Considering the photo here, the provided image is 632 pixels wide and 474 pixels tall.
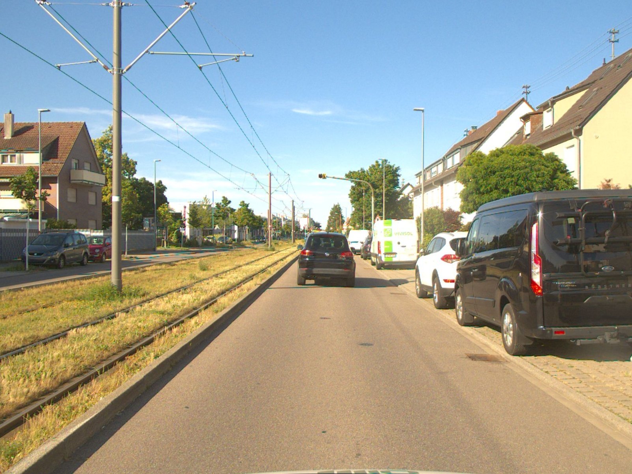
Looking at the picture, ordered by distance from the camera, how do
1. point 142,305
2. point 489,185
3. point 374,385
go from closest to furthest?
point 374,385 < point 142,305 < point 489,185

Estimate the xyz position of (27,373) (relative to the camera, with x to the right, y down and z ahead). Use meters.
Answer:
(-3.21, 1.45, 7.22)

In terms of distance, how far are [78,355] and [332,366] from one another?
10.7 ft

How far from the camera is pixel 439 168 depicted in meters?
66.9

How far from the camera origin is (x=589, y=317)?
299 inches

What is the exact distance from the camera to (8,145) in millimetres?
59234

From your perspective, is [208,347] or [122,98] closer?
[208,347]

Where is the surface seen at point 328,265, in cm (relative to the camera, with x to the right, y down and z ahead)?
(38, 82, 1936)

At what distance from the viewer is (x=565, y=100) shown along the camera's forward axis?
3430 centimetres

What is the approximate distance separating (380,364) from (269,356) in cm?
144

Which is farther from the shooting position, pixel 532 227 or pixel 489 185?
pixel 489 185

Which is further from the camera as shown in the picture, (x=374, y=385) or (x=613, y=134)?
(x=613, y=134)

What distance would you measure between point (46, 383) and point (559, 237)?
6.07 m

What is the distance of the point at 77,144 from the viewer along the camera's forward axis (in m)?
61.4

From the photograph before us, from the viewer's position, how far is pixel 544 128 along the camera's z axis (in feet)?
120

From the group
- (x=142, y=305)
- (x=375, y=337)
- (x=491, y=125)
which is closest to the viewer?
(x=375, y=337)

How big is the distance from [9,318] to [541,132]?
29529mm

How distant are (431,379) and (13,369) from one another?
4.72 m

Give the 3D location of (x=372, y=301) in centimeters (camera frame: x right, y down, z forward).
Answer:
(140, 153, 1571)

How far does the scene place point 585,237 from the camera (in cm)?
748

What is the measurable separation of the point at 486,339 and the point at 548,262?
2430 millimetres

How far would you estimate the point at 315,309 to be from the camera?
1362 cm

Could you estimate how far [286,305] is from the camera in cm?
1443
